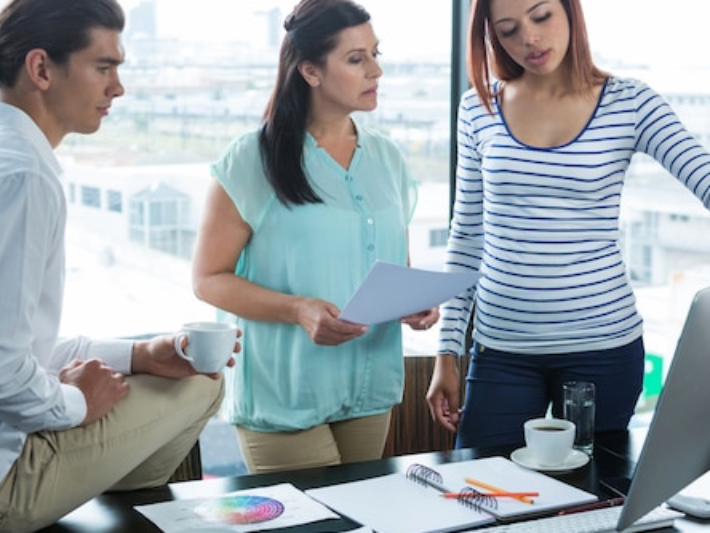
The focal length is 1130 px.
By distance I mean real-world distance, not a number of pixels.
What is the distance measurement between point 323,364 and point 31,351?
0.85 metres

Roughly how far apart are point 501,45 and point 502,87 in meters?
0.08

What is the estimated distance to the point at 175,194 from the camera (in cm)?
292

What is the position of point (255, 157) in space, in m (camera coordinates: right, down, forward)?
(-0.21, -0.22, 2.34)

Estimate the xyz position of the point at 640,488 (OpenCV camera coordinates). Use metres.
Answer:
(0.33, 0.26, 1.32)

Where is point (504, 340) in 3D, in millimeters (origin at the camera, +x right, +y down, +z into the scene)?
(289, 142, 2203)

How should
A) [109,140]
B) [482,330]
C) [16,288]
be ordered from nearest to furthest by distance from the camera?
[16,288] → [482,330] → [109,140]

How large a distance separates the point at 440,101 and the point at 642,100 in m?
1.10

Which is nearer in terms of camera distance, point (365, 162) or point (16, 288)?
point (16, 288)

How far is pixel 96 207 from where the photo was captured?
283cm

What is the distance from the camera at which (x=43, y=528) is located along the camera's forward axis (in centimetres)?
156

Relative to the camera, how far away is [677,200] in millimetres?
3648

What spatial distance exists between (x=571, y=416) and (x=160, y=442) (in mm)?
676

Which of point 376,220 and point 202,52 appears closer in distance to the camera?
point 376,220

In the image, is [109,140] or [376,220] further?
[109,140]

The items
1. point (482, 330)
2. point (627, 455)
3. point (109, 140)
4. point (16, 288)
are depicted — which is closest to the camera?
point (16, 288)

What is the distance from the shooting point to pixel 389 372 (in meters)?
2.38

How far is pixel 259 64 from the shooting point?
296 centimetres

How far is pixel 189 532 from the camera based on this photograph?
1462 millimetres

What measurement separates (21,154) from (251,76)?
1.49m

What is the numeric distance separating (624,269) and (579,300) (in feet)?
0.50

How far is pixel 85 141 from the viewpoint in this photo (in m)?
2.79

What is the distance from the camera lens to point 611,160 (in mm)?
2162
